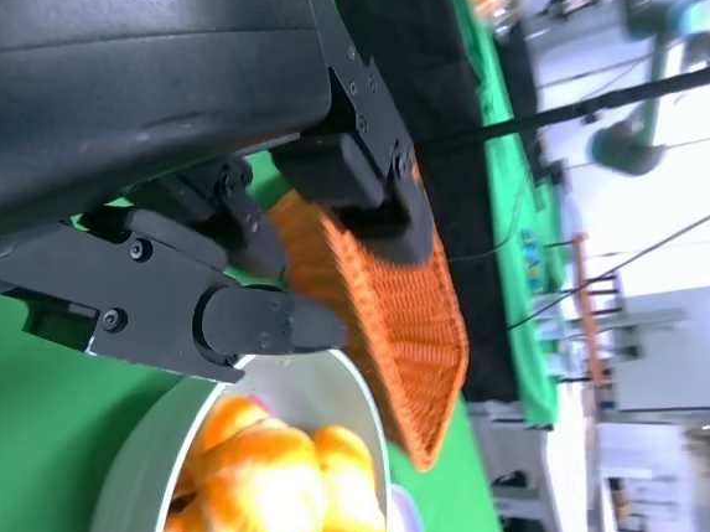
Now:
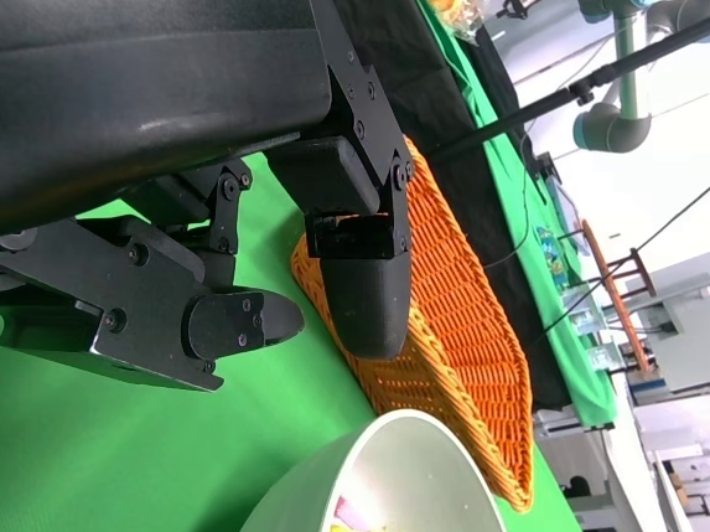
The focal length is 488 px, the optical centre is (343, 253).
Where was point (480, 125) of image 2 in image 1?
[485, 124]
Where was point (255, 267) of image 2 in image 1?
hidden
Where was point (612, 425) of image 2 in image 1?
[552, 428]
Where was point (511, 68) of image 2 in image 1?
[545, 69]
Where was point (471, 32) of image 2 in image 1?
[503, 28]
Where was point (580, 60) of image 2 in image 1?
[614, 74]
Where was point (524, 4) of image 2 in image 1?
[566, 9]
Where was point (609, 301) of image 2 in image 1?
[579, 314]
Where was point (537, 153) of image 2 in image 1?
[549, 159]
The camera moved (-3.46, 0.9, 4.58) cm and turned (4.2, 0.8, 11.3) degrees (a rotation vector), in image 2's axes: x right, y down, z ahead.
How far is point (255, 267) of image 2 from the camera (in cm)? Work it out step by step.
Same point in image 1: hidden, so can't triangulate
Depth ≈ 33.1 cm
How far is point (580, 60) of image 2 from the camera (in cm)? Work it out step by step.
Same point in image 1: (614, 74)
Lens distortion: small
With the camera's turn undone = (614, 74) rotated by (-4.2, -0.8, -11.3) degrees = (563, 68)
Disparity in x = 563 − 580 = -17 px
Pixels from centre = 563 − 343 = 220 px
Depth = (focal length × move right − pixels from centre × move ahead) / disparity = (488 × (-3.46) − 220 × 4.58) / (-17) = (-1688.48 − 1007.6) / (-17) = -2696.08 / (-17) = 158.6 cm
